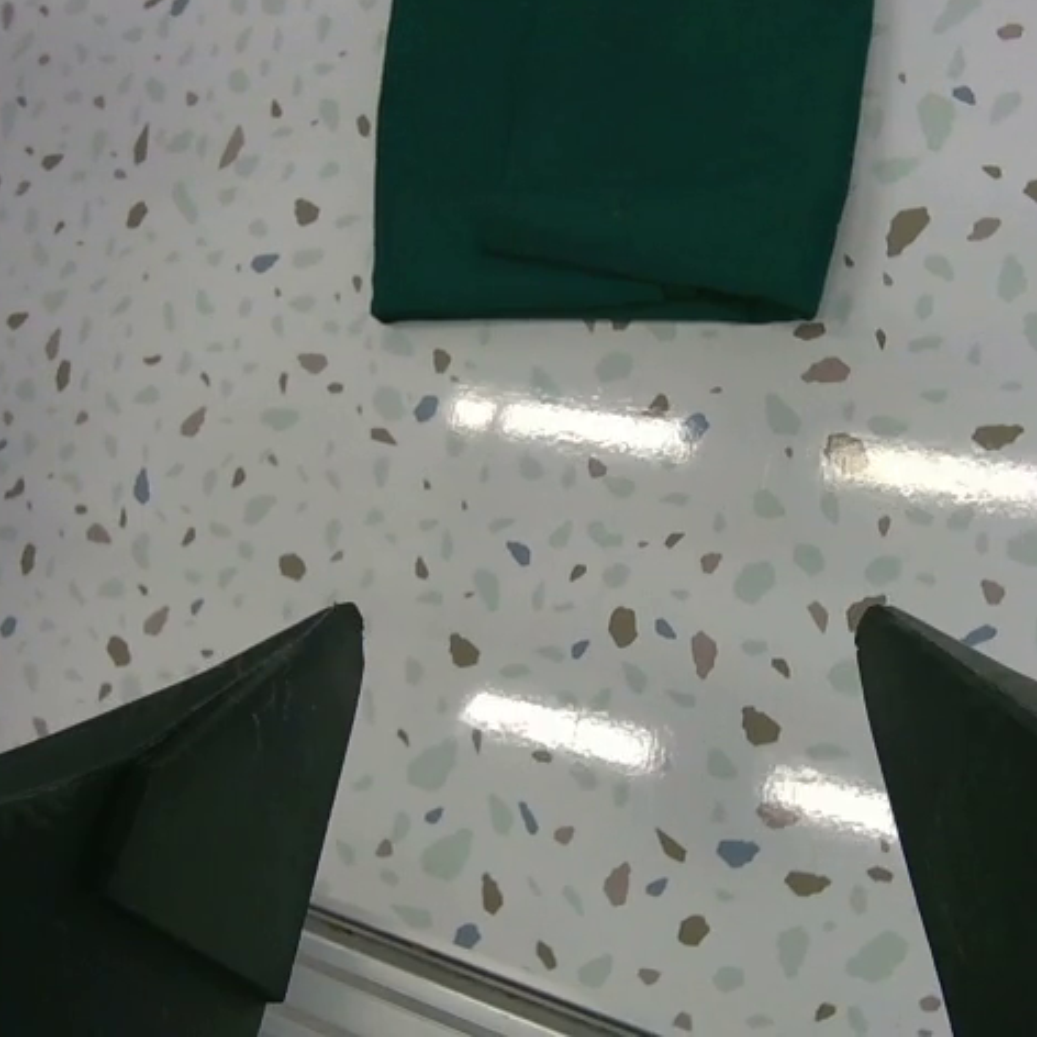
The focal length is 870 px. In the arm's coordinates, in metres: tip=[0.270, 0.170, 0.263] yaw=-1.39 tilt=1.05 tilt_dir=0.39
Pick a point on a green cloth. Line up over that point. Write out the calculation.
Green cloth: pixel (603, 148)
Going straight down, the gripper lands at: (810, 635)
Gap right in the image ≈ -0.084 m
Gap up in the image ≈ 0.226 m
Image right, in the arm's axes = (cos(yaw), sin(yaw)) = (cos(-1.39), sin(-1.39)) = (0.180, -0.984)
Image up, in the arm's axes = (-sin(yaw), cos(yaw)) = (0.984, 0.180)
Move = gap right × image right + gap up × image up = -0.084 × (0.180, -0.984) + 0.226 × (0.984, 0.180) = (0.207, 0.123) m
New position = tip + move = (0.270, 0.170) + (0.207, 0.123) = (0.477, 0.293) m
Distance to move = √(0.207² + 0.123²) = 0.241 m
Lined up before moving (within 0.02 m)? 0.241 ≥ 0.02, so no
